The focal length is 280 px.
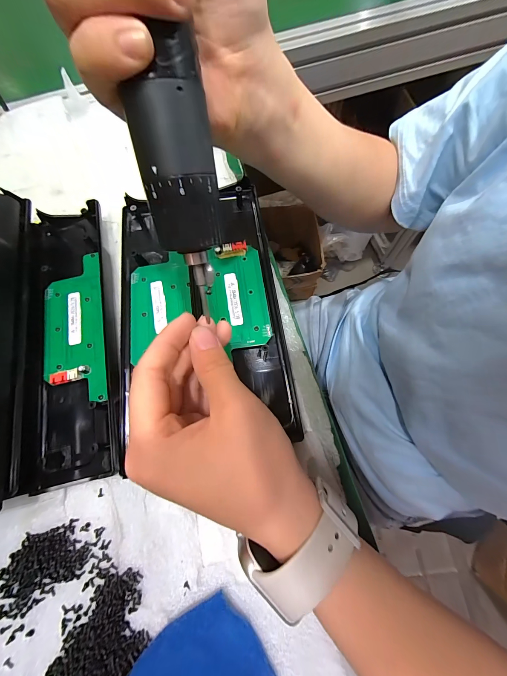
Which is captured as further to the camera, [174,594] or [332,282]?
[332,282]

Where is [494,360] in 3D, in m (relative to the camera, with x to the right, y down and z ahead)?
(0.150, 0.014, 0.171)

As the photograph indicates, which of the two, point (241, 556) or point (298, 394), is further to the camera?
point (298, 394)

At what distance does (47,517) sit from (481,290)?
0.335m

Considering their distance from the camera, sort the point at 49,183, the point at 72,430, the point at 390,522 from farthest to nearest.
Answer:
the point at 390,522 > the point at 49,183 > the point at 72,430

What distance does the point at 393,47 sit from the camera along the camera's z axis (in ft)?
1.295

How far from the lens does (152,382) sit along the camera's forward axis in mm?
136

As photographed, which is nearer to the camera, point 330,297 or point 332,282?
point 330,297

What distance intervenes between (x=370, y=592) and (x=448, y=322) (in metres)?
0.174

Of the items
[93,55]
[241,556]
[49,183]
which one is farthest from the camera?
[49,183]

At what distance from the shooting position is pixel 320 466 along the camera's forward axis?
7.83 inches

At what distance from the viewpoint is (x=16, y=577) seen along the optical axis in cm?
18.4

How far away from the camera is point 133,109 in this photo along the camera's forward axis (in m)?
0.106

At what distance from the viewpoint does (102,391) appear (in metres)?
0.216

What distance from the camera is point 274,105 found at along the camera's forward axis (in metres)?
0.146

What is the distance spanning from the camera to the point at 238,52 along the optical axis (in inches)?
4.76

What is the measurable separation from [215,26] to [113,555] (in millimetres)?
300

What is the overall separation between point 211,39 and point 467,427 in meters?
0.258

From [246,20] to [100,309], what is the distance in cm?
21.2

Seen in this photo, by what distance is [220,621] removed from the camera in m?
0.170

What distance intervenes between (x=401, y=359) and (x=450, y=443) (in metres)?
0.077

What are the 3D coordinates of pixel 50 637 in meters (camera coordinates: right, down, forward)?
(-0.129, 0.190, 0.175)

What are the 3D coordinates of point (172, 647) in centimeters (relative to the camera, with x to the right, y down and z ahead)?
(-4.9, 18.6, 16.6)
